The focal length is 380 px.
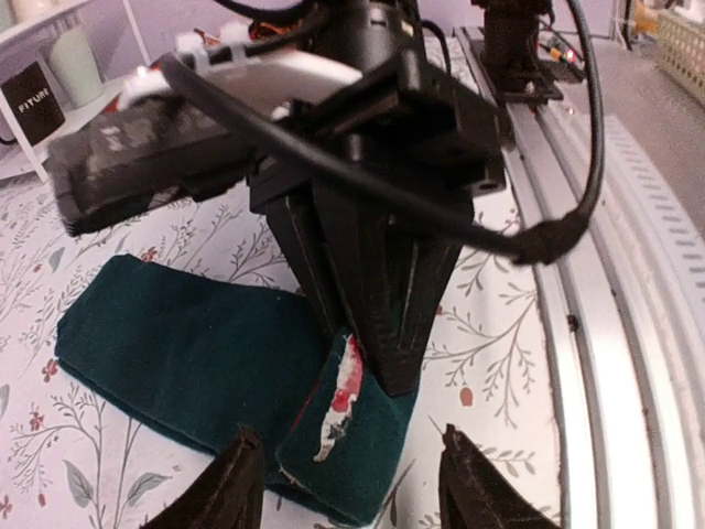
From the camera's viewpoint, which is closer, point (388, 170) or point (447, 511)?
point (447, 511)

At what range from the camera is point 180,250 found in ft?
0.759

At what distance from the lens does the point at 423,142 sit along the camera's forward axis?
0.357ft

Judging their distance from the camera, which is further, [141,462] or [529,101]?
[529,101]

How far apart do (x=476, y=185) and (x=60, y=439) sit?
23.6 centimetres

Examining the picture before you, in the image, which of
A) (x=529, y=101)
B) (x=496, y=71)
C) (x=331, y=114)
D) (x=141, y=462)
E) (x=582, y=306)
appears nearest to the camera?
(x=331, y=114)

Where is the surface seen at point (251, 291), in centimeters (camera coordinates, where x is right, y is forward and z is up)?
(-5.2, 19.5, -1.7)

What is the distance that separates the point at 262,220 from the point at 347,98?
14.5 cm

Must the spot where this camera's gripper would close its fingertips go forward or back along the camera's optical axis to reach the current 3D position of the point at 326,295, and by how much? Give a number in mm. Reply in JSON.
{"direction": "forward", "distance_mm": 36}

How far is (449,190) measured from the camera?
0.134 metres

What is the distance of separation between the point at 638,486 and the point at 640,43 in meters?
0.667

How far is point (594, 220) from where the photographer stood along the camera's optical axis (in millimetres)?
193

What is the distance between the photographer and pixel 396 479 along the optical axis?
0.405ft

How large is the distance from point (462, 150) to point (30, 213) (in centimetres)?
46.8

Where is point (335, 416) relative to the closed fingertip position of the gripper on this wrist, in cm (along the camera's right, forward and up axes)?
(-0.4, 1.1, 0.5)

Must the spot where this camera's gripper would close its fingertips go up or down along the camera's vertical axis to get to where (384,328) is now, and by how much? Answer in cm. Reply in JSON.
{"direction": "up", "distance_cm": 2.9}

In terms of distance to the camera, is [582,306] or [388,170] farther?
[582,306]

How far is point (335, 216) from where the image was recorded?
11.5 centimetres

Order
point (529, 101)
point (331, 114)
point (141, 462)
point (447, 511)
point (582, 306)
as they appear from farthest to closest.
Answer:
point (529, 101), point (582, 306), point (141, 462), point (331, 114), point (447, 511)

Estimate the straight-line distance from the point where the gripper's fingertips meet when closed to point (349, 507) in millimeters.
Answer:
20

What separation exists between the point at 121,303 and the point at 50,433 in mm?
92

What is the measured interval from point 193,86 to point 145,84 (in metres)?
0.024

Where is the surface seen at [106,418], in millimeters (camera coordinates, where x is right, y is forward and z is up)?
(-124, 153, -81)

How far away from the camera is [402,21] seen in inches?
5.01

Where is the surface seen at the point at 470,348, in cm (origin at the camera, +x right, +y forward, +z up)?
(5.3, 15.6, -3.9)

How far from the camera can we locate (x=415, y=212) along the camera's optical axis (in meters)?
0.066

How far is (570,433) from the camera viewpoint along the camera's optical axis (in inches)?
4.76
